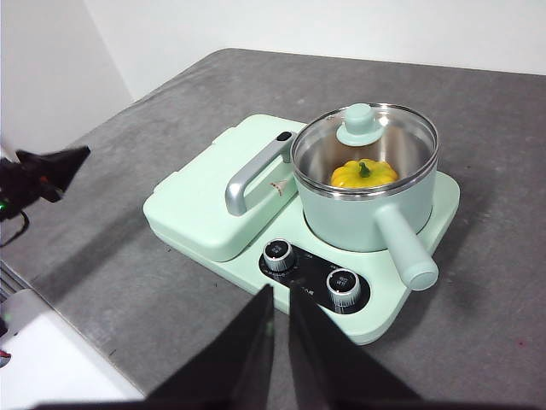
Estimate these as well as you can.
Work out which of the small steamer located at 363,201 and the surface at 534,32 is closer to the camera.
The small steamer located at 363,201
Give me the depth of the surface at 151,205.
Approximately 51.3 centimetres
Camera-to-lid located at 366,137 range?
Approximately 39.2 centimetres
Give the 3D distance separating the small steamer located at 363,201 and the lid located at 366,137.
Approximately 6.8 centimetres
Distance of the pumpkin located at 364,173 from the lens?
Approximately 42.2 centimetres
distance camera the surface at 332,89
Approximately 81.7 centimetres
